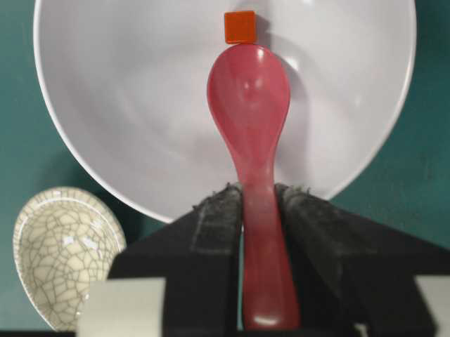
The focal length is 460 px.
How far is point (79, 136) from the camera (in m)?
0.195
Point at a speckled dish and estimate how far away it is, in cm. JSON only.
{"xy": [60, 246], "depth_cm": 26.5}
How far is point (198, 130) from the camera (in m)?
0.232
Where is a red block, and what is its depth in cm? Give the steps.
Location: (239, 27)
Endpoints: (224, 28), (256, 27)
Size in pixels = √((256 - 224)² + (28 - 27)²) = 32 px
True size ≈ 1.5 cm
Depth = focal length · true size / size in pixels = 460 · 1.5 / 32 = 21.6 cm
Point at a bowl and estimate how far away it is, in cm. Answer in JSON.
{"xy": [127, 105], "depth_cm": 22.2}
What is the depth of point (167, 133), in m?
0.228
